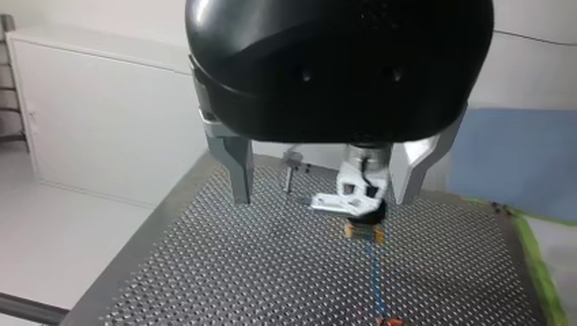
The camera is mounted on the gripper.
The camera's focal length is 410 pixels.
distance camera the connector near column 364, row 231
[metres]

0.747 m or so.

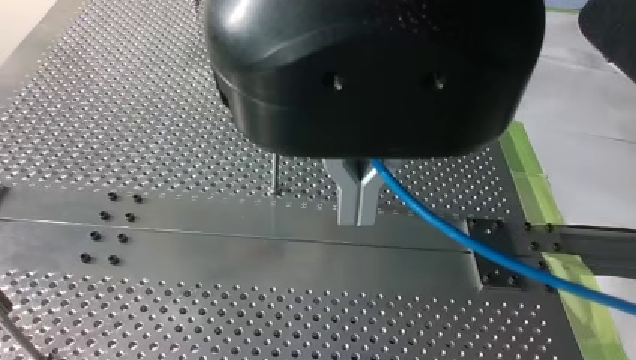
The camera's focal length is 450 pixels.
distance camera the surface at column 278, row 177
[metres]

0.582 m or so.

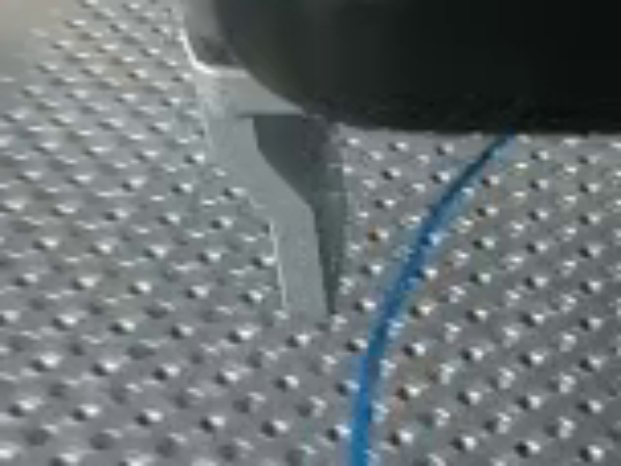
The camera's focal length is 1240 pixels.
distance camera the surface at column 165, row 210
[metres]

0.485 m or so.

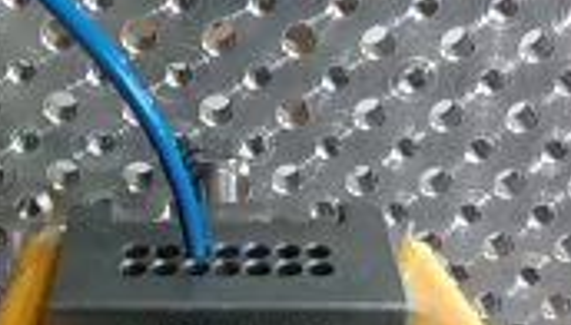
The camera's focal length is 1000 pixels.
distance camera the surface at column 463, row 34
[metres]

0.256 m or so.

